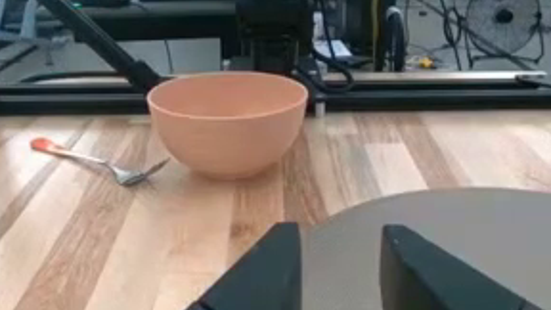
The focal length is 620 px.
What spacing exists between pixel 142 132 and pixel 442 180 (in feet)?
1.086

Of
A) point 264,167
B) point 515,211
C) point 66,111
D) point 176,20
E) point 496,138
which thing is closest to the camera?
point 515,211

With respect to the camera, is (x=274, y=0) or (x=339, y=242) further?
(x=274, y=0)

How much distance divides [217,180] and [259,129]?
0.250 feet

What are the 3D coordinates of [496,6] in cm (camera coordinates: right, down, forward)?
(158.8, -106.5, 442.9)

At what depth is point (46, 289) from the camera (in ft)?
1.379

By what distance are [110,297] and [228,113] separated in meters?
0.280

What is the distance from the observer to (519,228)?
1.597 ft

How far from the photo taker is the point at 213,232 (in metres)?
0.491

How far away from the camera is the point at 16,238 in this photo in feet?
1.585

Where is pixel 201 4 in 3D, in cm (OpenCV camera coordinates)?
(-13.4, -27.4, 113.3)

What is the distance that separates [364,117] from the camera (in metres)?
0.737

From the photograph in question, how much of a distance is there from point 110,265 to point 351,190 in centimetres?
22.2

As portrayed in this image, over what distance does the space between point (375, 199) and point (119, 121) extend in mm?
343

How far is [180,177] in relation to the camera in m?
0.588

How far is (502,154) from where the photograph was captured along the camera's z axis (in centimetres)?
63.2

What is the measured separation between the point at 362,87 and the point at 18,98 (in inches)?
17.05

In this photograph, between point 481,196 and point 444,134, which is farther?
point 444,134

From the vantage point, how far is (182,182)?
0.575 m

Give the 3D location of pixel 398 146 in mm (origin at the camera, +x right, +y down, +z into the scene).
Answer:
(130, -9, 658)

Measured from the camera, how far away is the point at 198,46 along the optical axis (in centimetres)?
115.3

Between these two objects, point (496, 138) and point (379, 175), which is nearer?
point (379, 175)

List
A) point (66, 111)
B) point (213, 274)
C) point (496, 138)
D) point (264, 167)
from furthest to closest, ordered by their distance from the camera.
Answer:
point (66, 111)
point (496, 138)
point (264, 167)
point (213, 274)
